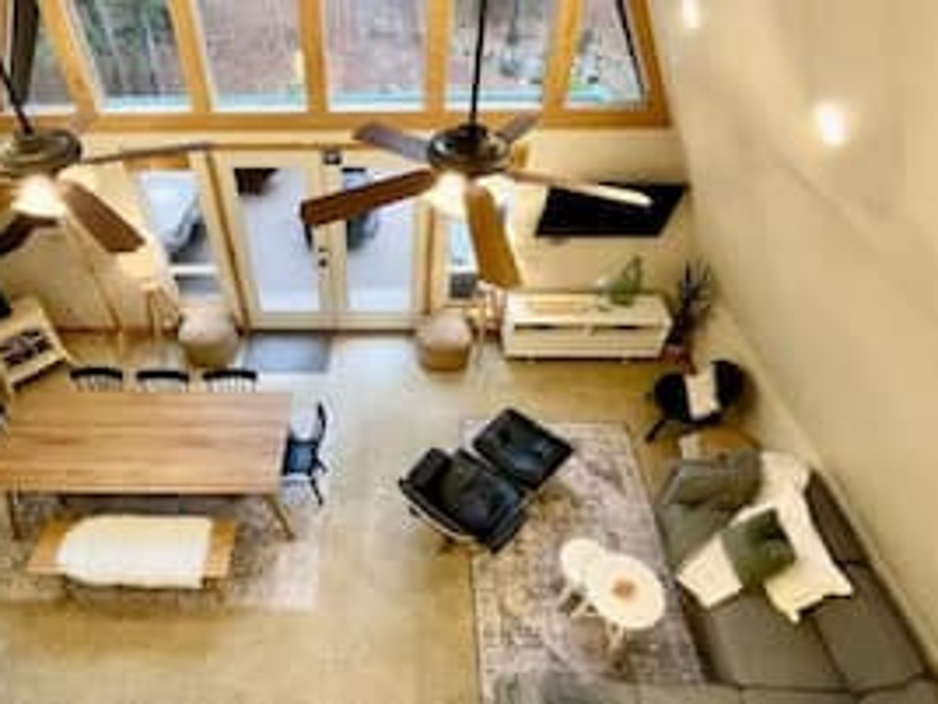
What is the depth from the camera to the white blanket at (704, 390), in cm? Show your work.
Edges: (699, 368), (705, 417)
Real size across the view ~ 35.3 cm
Size in the image = sqrt((705 - 699)**2 + (417 - 368)**2) = 49 px
Focal length ~ 960 px
Depth = focal length * real size / size in the image = 960 * 35.3 / 49 = 691.6 cm
